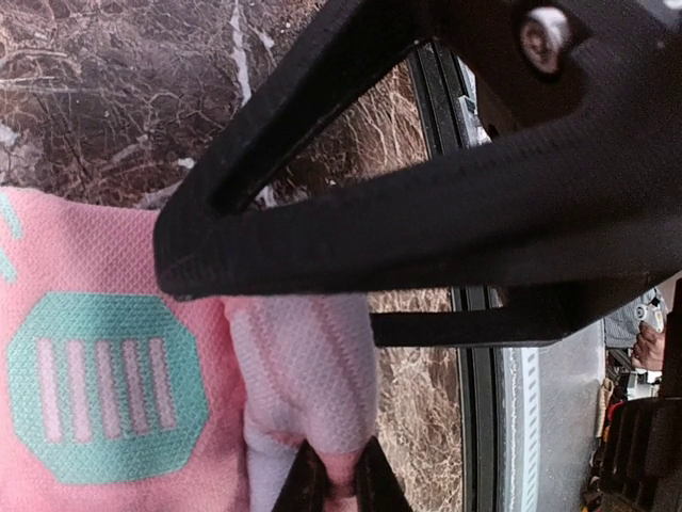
(1) Checking: how far is the point at <321, 406> from my camera right now?
Solution: 7.4 cm
(2) The point at <130, 92> closer than the point at <93, 420>? True or false?
Solution: False
(3) What's the z-distance of the point at <443, 445> from the camera?
Solution: 16.8 cm
(4) The point at <181, 441> vs the point at <339, 133>: is the first one nearer the camera? True or false?
Solution: True
(5) Give the depth of the point at <122, 148> relative to the camera.
Solution: 9.3 cm
